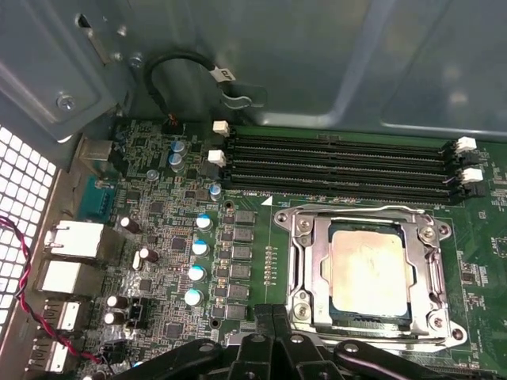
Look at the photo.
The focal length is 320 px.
Determine the physical width of the cpu.
Answer:
4.6 cm
How far would I have to move to get from the cpu at pixel (368, 270) to the motherboard at pixel (238, 238) in a straight line?
Answer:
7.1 cm
Looking at this photo, what's the depth of the motherboard?
Answer:
17.4 cm
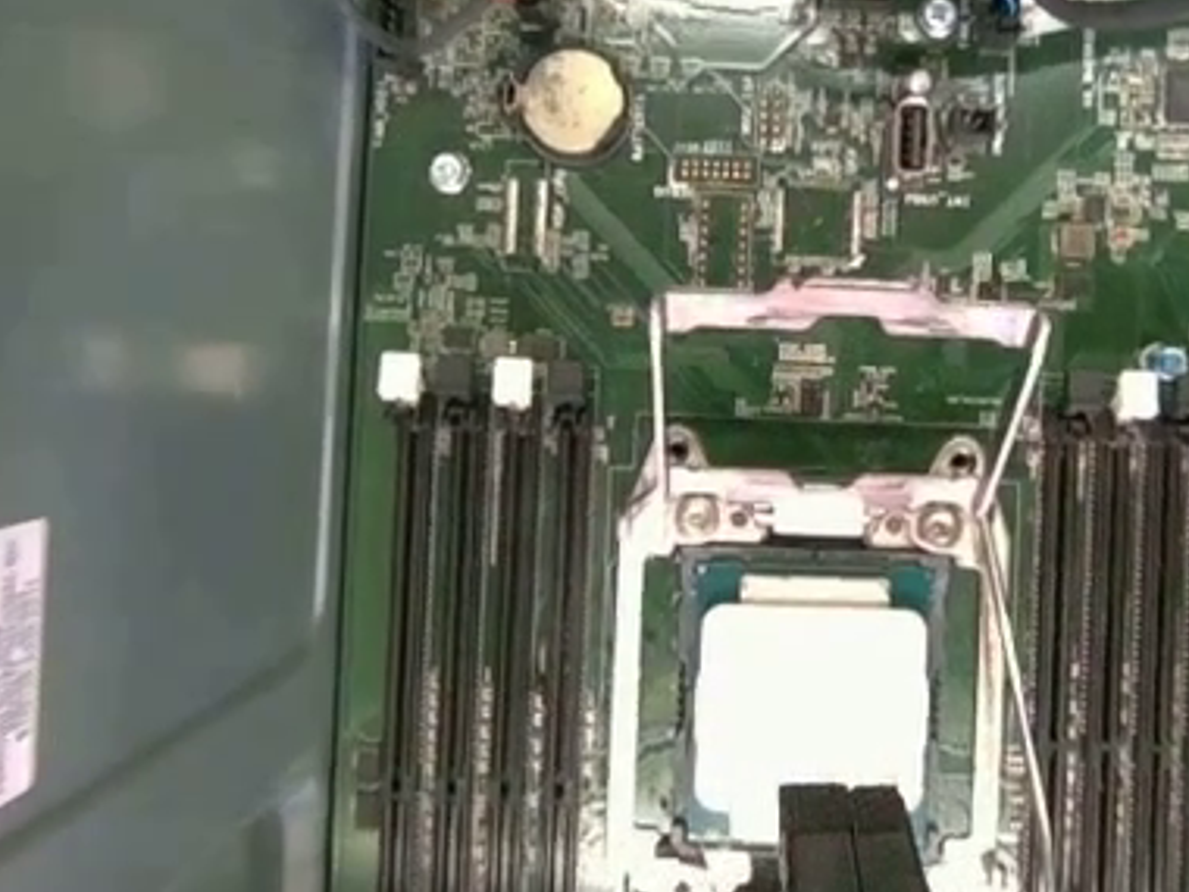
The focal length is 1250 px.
Determine the physical width of the coin battery.
Answer:
2.3 cm
How far would I have to move to get from the cpu at pixel (793, 705) to the black socket at pixel (683, 646) in a straight line?
Answer:
2.3 cm
Looking at this photo, what's the depth of the cpu?
Answer:
23.2 cm
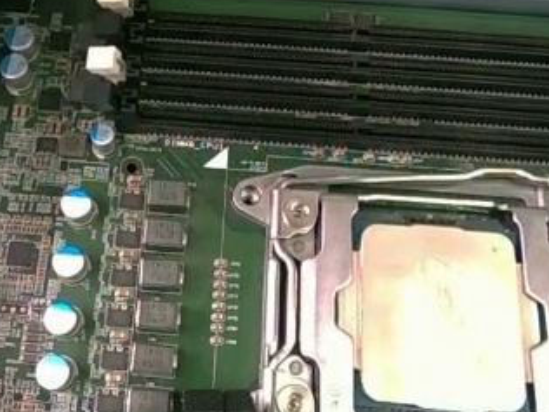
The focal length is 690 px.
How far would I have to move to get from the motherboard at pixel (28, 244) to the cpu at pixel (445, 313) in a straight line?
Answer:
10.5 cm
Looking at this photo, what's the depth of the cpu?
Answer:
16.5 cm
